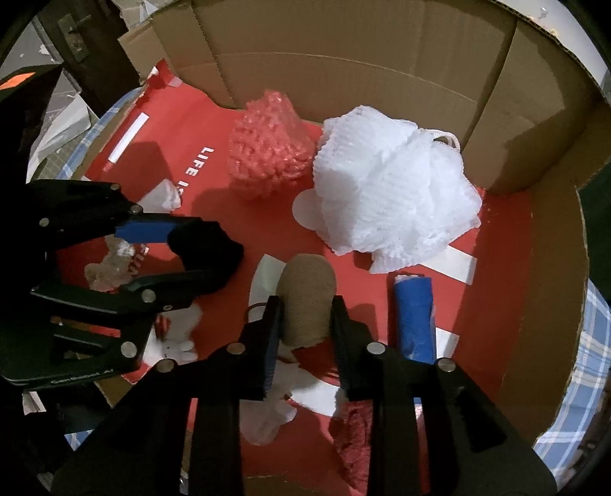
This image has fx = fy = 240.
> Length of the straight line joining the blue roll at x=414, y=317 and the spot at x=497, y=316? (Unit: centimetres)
roughly 6.2 cm
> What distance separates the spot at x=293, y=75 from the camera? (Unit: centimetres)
roughly 14.7 cm
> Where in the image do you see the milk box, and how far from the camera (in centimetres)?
I can't see the milk box here.
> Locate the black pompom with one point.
x=210, y=248
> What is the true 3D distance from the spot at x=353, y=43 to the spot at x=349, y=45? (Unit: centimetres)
roughly 0.3 cm
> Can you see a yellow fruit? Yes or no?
no
